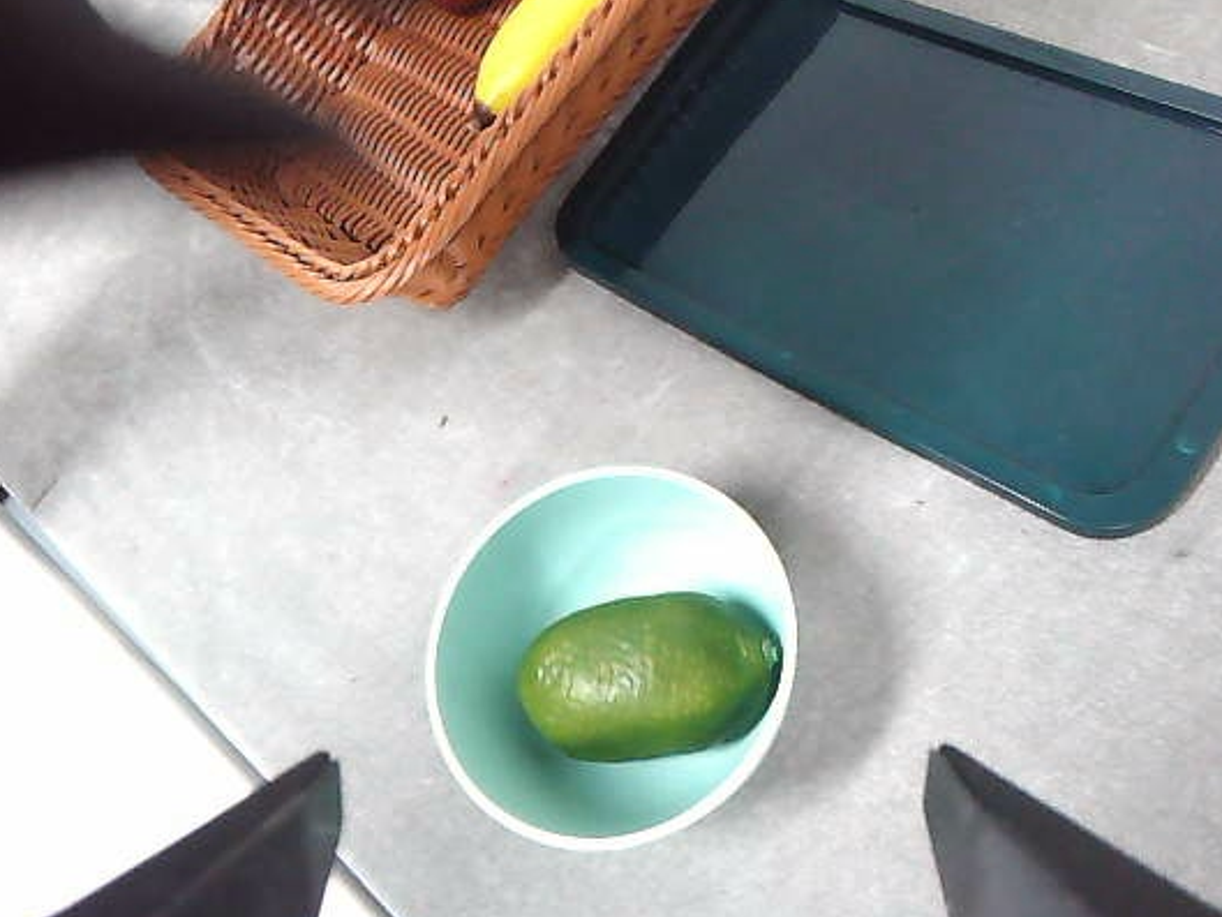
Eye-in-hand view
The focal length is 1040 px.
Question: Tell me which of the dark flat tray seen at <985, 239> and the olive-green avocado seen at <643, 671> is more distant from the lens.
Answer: The dark flat tray is farther.

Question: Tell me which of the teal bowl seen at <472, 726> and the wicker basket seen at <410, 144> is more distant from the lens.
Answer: The wicker basket is farther.

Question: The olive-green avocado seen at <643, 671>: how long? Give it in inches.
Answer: About 3.3 in, I think.

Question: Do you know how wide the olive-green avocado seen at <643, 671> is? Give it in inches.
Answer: It measures about 2.0 in.

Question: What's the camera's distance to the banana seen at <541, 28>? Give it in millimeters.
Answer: That's 419 mm.

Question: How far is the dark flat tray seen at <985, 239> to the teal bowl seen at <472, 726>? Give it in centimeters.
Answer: Looks like 25.0 cm.

